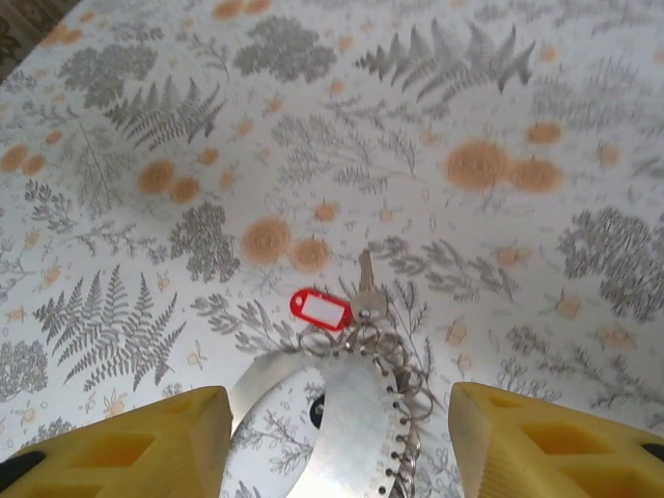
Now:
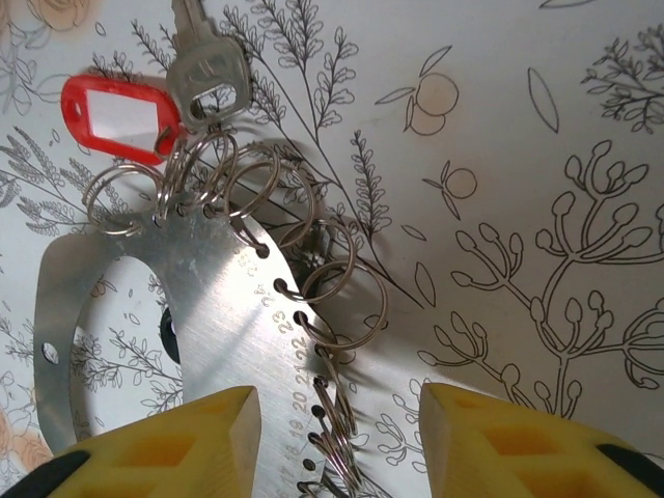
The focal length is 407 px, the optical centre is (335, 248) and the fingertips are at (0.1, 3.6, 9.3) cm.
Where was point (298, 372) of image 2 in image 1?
[388, 433]
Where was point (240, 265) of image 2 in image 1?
[372, 377]
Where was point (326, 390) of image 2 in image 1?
[401, 442]
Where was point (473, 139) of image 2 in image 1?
[470, 348]
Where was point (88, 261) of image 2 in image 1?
[284, 368]
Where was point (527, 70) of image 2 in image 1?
[488, 330]
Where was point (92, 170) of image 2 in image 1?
[293, 327]
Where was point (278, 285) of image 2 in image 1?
[389, 389]
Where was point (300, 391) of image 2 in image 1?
[387, 443]
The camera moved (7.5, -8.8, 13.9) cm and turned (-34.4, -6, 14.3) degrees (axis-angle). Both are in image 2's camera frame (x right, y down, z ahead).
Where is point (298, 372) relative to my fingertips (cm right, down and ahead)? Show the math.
In image 1: (388, 433)
Lens distortion: small
Without the rotation = (388, 433) rotated by (34.4, 6, -14.3) degrees = (440, 157)
Disparity in y = 157 - 372 = -215 px
Pixels from centre = 157 - 248 = -91 px
Depth = (focal length · move down - pixels from centre · move ahead) / disparity = (407 · (-8.8) - (-91) · 13.9) / (-215) = (-3581.6 - (-1264.9)) / (-215) = -2316.7 / (-215) = 10.8 cm
Right of the camera = (x - centre x) · depth / focal length = (298 - 335) · 10.8 / 407 = -1.0 cm
Down from the camera = (y - centre y) · depth / focal length = (372 - 248) · 10.8 / 407 = 3.3 cm
From the fingertips = (right, down, depth) - fingertips = (-1.0, 3.3, 10.8) - (0.1, 3.6, 9.3) = (-1.1, -0.3, 1.5) cm
Is that point where the fingertips would close? maybe
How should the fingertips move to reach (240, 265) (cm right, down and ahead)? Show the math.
In image 1: (372, 377)
Lens distortion: small
Without the rotation = (372, 377) rotated by (34.4, 6, -14.3) degrees = (416, 108)
Disparity in x = 416 - 240 = 176 px
Pixels from centre = 416 - 335 = 81 px
Depth = (focal length · move right - pixels from centre · move ahead) / disparity = (407 · 7.5 - 81 · 13.9) / 176 = (3052.5 - 1125.9) / 176 = 1926.6 / 176 = 10.9 cm
Right of the camera = (x - centre x) · depth / focal length = (240 - 335) · 10.9 / 407 = -2.5 cm
Down from the camera = (y - centre y) · depth / focal length = (265 - 248) · 10.9 / 407 = 0.5 cm
From the fingertips = (right, down, depth) - fingertips = (-2.5, 0.5, 10.9) - (0.1, 3.6, 9.3) = (-2.6, -3.1, 1.6) cm
Is that point where the fingertips would close? no
